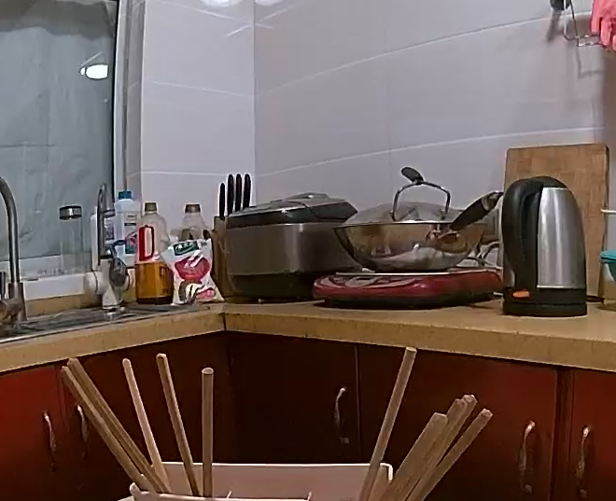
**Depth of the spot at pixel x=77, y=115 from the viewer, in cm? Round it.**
Roughly 175 cm

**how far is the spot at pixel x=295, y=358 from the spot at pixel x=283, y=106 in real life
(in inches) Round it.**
Roughly 43 in

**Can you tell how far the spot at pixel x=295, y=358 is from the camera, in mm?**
Roughly 1055 mm

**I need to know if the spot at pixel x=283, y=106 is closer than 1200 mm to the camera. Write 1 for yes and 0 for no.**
0

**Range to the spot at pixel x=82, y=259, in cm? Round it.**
Roughly 162 cm

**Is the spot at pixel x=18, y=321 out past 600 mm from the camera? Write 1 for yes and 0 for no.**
1

